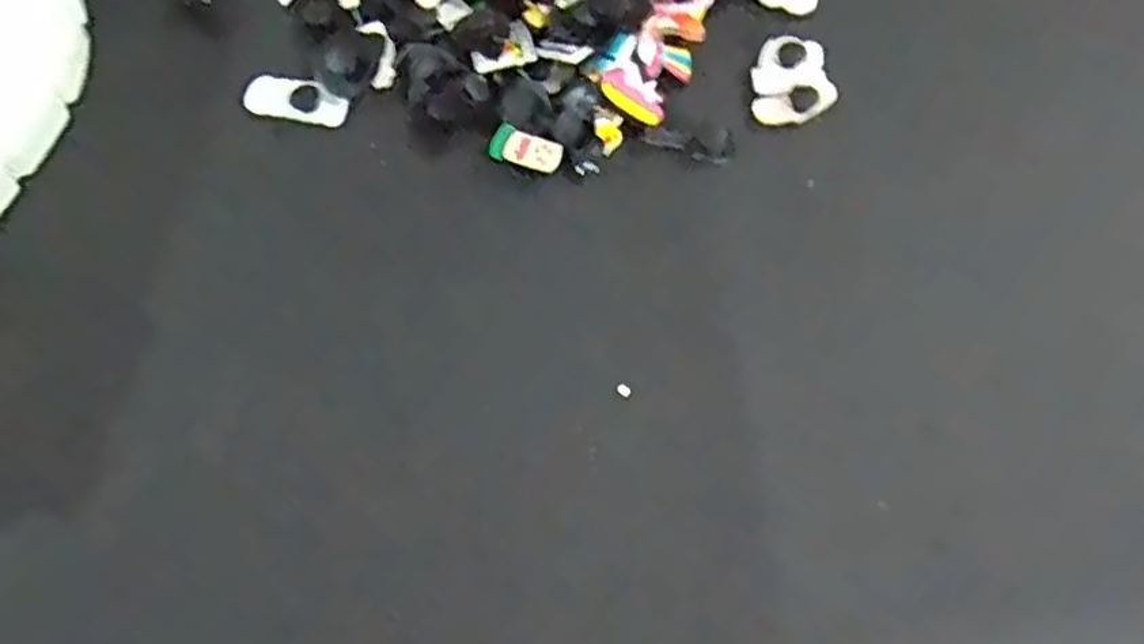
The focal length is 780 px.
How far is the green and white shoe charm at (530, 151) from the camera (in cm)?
30.1
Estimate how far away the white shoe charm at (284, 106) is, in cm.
31.7
